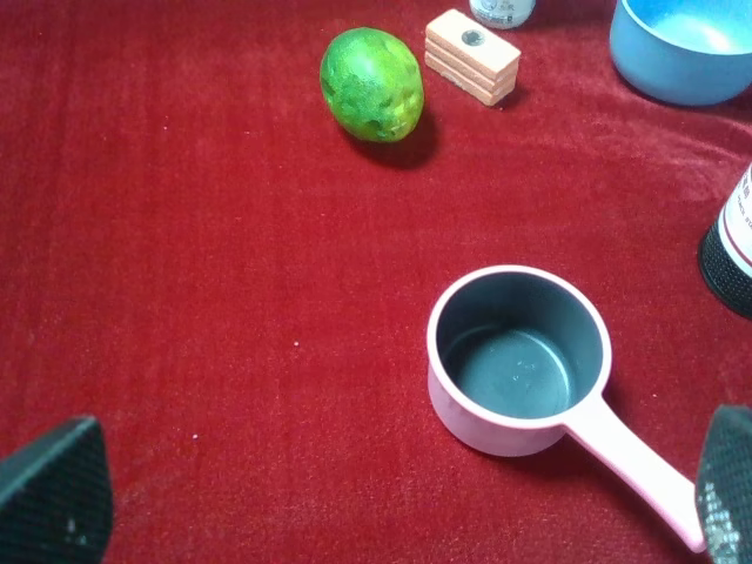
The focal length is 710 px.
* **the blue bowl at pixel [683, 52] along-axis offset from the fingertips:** 378 mm
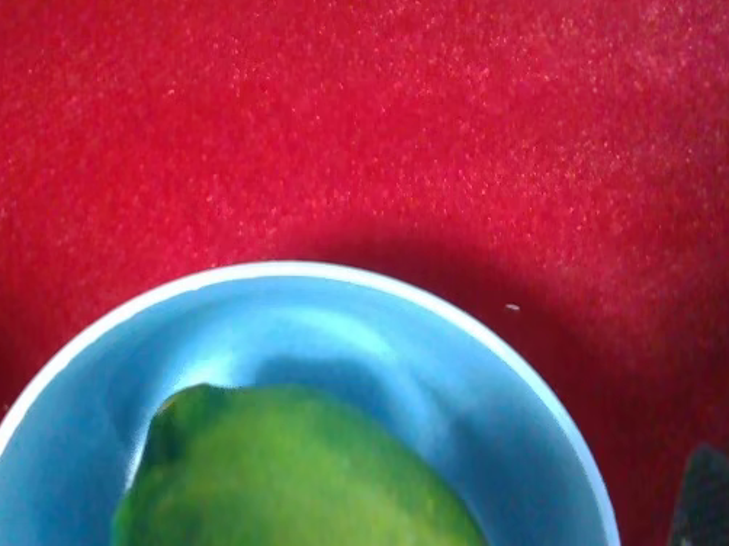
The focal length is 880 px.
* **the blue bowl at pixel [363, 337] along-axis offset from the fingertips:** 73 mm
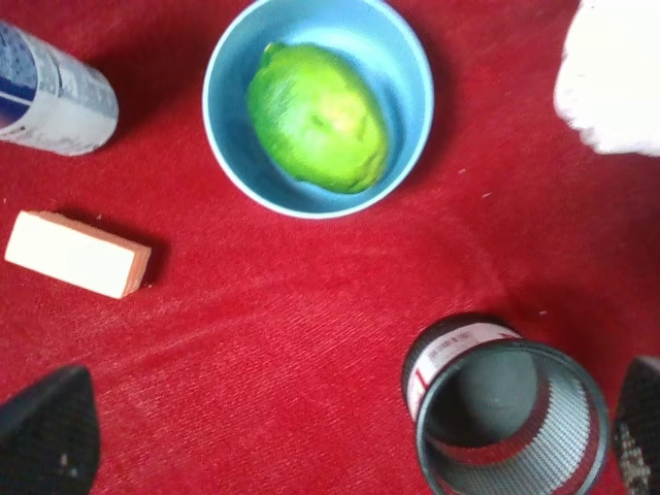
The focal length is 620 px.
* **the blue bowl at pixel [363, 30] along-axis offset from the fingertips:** 253 mm
